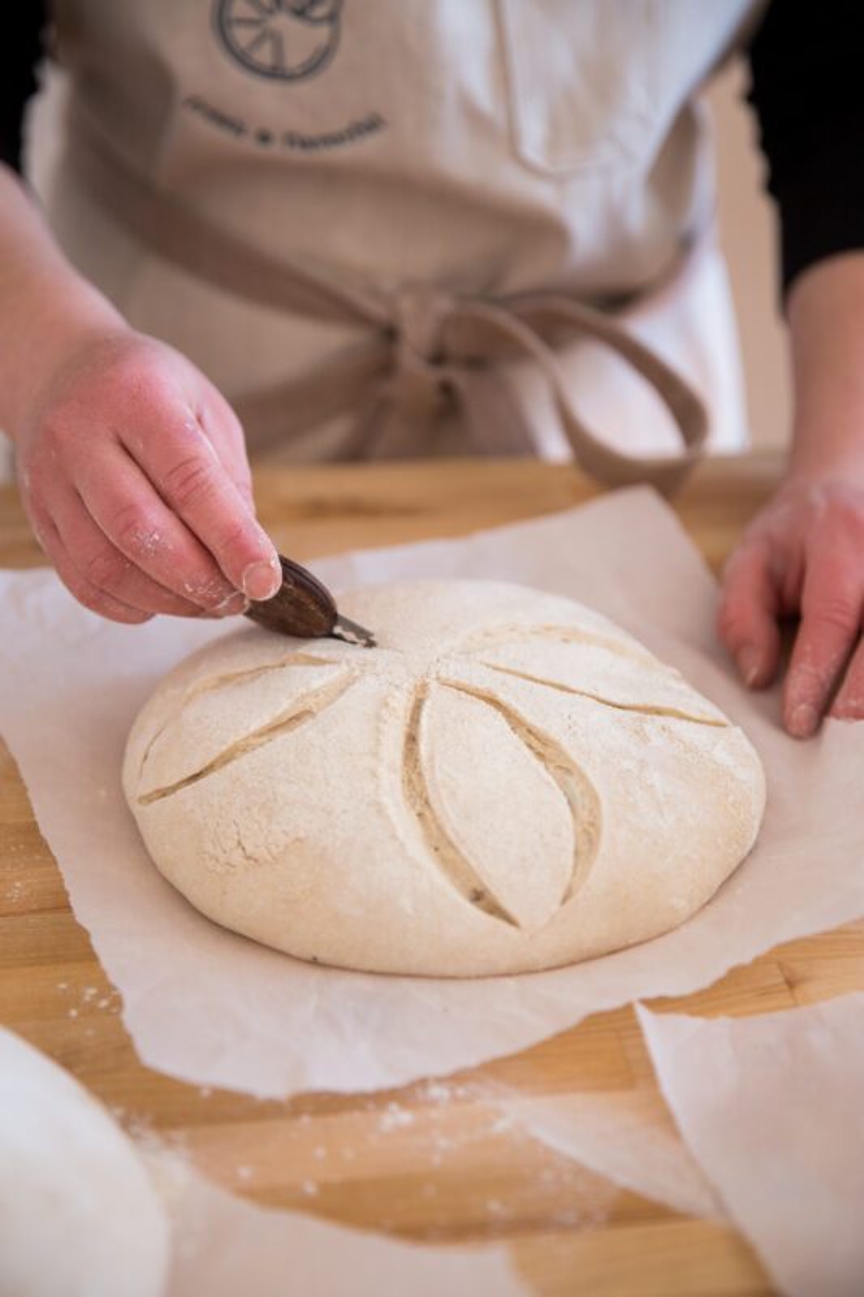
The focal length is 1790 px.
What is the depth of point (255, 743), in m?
0.710
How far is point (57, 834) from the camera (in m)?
0.716
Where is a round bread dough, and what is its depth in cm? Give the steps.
Position in the image: (444, 785)
Edges: (124, 775), (761, 795)
Apparent size = √((761 - 124)² + (795 - 775)²) = 637 px
Actual size ≈ 24.5 cm
Depth = focal length × actual size / apparent size = 1790 × 24.5 / 637 = 68.8 cm
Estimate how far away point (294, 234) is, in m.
0.921
